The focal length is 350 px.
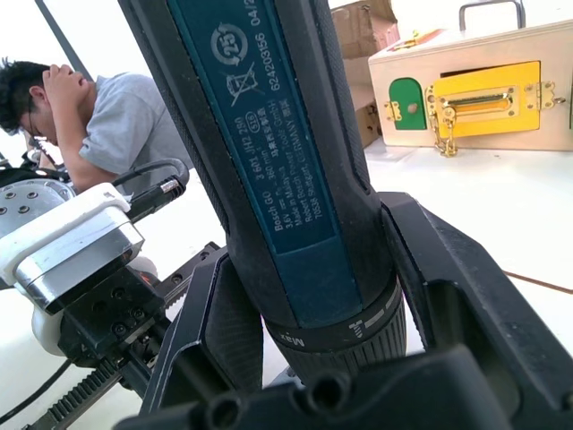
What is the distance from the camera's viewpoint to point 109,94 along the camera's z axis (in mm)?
874

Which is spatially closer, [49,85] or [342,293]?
[342,293]

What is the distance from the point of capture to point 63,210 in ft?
0.411

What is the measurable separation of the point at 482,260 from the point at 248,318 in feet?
0.156

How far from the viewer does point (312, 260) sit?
0.223 feet

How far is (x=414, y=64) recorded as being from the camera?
41.0 cm

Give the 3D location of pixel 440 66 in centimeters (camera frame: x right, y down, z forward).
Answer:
(17.2, -16.1, 38.8)

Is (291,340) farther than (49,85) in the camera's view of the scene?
No

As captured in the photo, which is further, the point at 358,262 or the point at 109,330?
the point at 109,330

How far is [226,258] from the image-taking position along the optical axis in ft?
0.260

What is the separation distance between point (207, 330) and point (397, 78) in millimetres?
441

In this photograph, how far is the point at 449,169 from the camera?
408mm

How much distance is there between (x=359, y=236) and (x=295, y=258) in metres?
0.013

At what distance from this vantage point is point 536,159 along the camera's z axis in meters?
0.367

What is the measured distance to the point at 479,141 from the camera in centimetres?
40.7

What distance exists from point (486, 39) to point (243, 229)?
39.4cm

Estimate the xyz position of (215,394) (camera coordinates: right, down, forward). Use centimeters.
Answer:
(-1.3, 3.3, 6.3)
